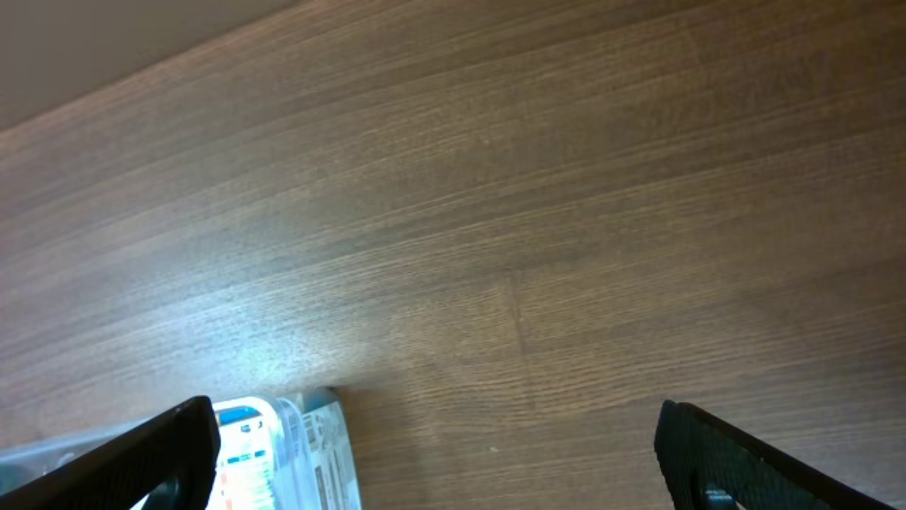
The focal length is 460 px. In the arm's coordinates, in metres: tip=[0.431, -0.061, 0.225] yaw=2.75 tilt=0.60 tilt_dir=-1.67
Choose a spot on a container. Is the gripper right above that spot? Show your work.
Container: at (285, 458)
Spot straight below the gripper: (515, 351)
Error right in the image ≈ -0.132 m
Error up in the image ≈ -0.061 m
Image right, in the arm's axes = (cos(yaw), sin(yaw)) = (cos(2.75), sin(2.75)) = (-0.924, 0.382)
Image up, in the arm's axes = (-sin(yaw), cos(yaw)) = (-0.382, -0.924)
Move = error right × image right + error up × image up = -0.132 × (-0.924, 0.382) + (-0.061) × (-0.382, -0.924) = (0.145, 0.006) m
Goal = tip + move = (0.431, -0.061) + (0.145, 0.006) = (0.576, -0.055) m
Distance to move = √(0.145² + 0.006²) = 0.145 m
Lined up (within 0.02 m)? 0.145 ≥ 0.02, so no
